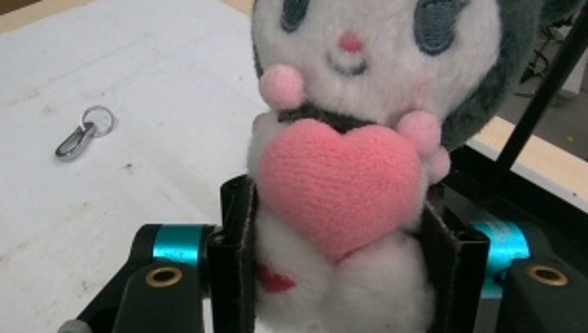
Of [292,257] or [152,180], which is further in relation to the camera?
[152,180]

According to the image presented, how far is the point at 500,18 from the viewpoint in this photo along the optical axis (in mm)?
79

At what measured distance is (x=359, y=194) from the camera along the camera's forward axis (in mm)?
79

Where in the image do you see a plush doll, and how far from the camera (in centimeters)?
(359, 142), 8.1 centimeters

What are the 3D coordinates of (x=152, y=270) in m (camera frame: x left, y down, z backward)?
(0.024, 0.018, -0.070)

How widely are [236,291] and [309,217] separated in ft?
0.065

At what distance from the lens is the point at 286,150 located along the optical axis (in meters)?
0.083

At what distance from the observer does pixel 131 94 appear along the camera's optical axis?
1.422ft

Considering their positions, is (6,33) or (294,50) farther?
(6,33)

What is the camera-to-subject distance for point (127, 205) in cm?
33.6

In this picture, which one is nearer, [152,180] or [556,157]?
[152,180]

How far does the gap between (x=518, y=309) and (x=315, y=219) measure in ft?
0.123

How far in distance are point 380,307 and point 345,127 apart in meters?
0.037

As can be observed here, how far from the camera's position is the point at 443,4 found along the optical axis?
0.258ft

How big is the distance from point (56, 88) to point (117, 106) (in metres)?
0.079

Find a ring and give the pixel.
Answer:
(81, 134)

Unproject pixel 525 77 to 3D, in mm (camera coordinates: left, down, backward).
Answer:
(-835, -320, -1533)

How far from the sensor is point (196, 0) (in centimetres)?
56.5

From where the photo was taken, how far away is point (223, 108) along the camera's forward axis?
418 mm
